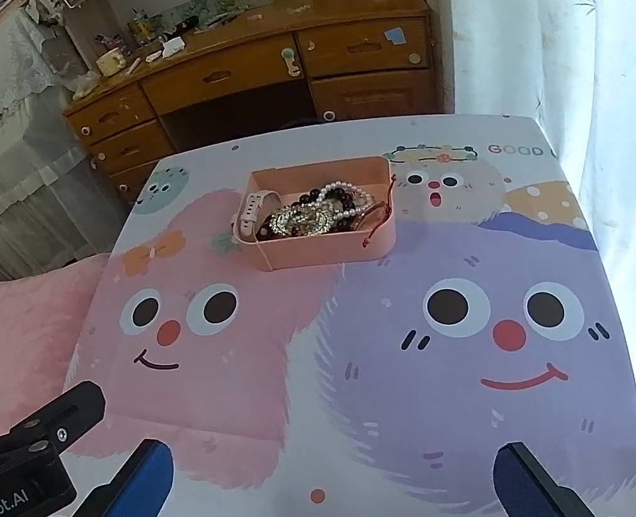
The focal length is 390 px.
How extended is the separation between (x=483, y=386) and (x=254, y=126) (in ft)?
4.571

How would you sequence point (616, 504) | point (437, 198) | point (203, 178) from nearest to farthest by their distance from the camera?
point (616, 504), point (437, 198), point (203, 178)

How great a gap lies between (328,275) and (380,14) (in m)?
0.794

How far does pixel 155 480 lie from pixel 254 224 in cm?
36.5

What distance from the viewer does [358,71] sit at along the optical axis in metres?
0.989

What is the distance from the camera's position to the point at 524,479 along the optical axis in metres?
0.077

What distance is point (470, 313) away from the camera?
0.354 m

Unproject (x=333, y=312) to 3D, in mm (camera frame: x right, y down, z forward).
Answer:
(16, 54, 390)

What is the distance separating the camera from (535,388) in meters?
0.291

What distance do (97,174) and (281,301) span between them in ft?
4.393

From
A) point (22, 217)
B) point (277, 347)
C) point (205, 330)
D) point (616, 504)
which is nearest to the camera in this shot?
point (616, 504)

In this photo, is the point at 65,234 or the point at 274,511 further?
the point at 65,234

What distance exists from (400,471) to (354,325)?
14.9 cm

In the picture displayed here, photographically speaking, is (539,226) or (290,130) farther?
(290,130)

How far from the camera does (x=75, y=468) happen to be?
343 millimetres

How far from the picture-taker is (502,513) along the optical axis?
0.763ft

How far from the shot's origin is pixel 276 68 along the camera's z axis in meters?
0.998

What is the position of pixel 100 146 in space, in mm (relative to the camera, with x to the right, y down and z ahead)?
(-779, -444, 1213)

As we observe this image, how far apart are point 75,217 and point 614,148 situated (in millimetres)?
1602

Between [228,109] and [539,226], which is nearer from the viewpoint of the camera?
[539,226]

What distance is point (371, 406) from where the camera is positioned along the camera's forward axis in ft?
1.047

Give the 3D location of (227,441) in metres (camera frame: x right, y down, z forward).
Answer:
(-0.088, 0.169, 0.328)

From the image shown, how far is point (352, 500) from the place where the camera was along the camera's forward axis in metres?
0.270
